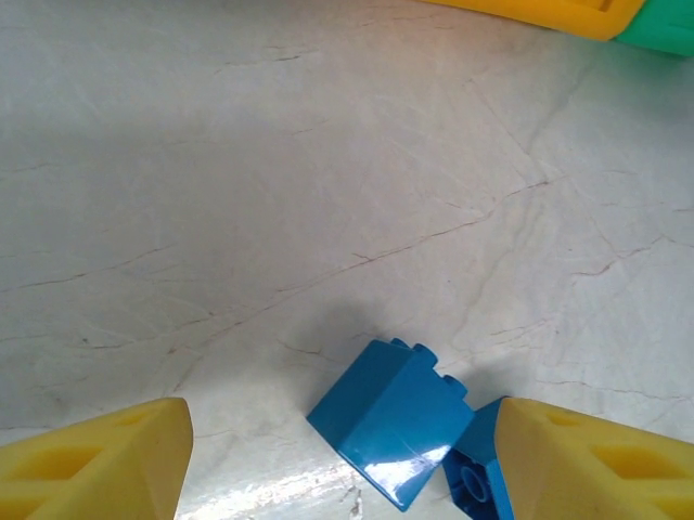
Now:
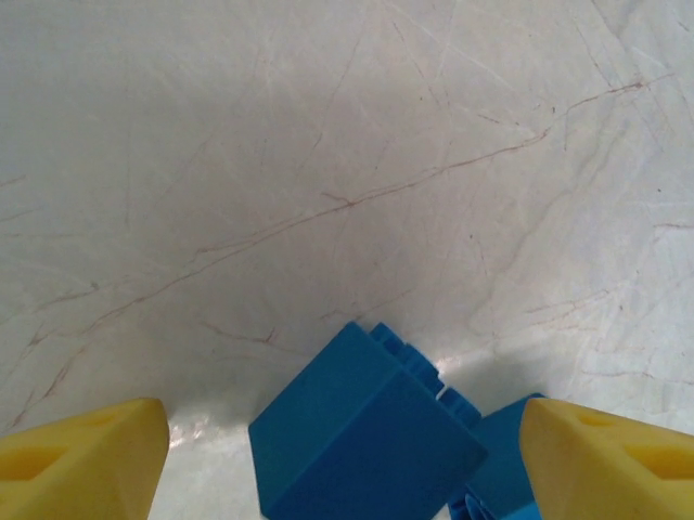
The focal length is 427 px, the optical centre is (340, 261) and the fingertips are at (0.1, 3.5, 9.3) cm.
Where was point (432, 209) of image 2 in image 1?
[422, 264]
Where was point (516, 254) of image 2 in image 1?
[480, 293]
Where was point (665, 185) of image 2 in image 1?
[573, 246]
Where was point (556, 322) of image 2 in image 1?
[513, 342]
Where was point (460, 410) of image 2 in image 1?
[454, 386]
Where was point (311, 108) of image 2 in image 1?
[345, 201]
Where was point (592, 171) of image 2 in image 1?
[524, 238]
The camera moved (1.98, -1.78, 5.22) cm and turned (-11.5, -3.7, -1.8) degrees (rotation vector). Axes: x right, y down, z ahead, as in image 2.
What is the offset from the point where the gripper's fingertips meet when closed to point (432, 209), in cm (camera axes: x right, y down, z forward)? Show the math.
Match in image 1: (422, 264)
Lens distortion: small
Without the rotation = (422, 264) rotated by (11.5, 3.7, 1.8) degrees = (454, 180)
Parallax in y = 180 - 209 = -29 px
Pixels from centre = 180 - 261 = -81 px
Depth = (focal length * move down - pixels from centre * move ahead) / parallax = (427 * (-1.78) - (-81) * 5.22) / (-29) = (-760.06 - (-422.82)) / (-29) = -337.24 / (-29) = 11.6 cm
Right of the camera = (x - centre x) * depth / focal length = (432 - 340) * 11.6 / 427 = 2.5 cm
Down from the camera = (y - centre y) * depth / focal length = (209 - 261) * 11.6 / 427 = -1.4 cm
Offset = (right, down, depth) - fingertips = (2.5, -1.4, 11.6) - (0.1, 3.5, 9.3) = (2.4, -4.9, 2.3) cm
Would the fingertips close on that exact spot? no
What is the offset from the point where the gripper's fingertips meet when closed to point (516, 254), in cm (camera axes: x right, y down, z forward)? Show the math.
Match in image 1: (480, 293)
Lens distortion: small
Without the rotation = (480, 293) rotated by (11.5, 3.7, 1.8) degrees = (512, 212)
Parallax in y = 212 - 254 = -42 px
Pixels from centre = 212 - 261 = -49 px
Depth = (focal length * move down - pixels from centre * move ahead) / parallax = (427 * (-1.78) - (-49) * 5.22) / (-42) = (-760.06 - (-255.78)) / (-42) = -504.28 / (-42) = 12.0 cm
Right of the camera = (x - centre x) * depth / focal length = (516 - 340) * 12.0 / 427 = 4.9 cm
Down from the camera = (y - centre y) * depth / focal length = (254 - 261) * 12.0 / 427 = -0.2 cm
Offset = (right, down, depth) - fingertips = (4.9, -0.2, 12.0) - (0.1, 3.5, 9.3) = (4.8, -3.7, 2.7) cm
Would the fingertips close on that exact spot? no
